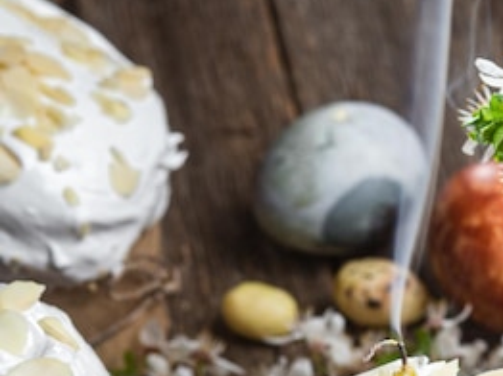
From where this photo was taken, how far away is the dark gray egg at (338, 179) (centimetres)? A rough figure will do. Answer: ~81 centimetres
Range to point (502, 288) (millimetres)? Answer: ~777 millimetres
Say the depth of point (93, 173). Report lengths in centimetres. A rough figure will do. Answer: ~70 centimetres
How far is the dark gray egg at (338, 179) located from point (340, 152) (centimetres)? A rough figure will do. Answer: ~1 centimetre
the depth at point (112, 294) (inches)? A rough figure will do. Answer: ~29 inches
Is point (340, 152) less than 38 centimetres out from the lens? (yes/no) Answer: No
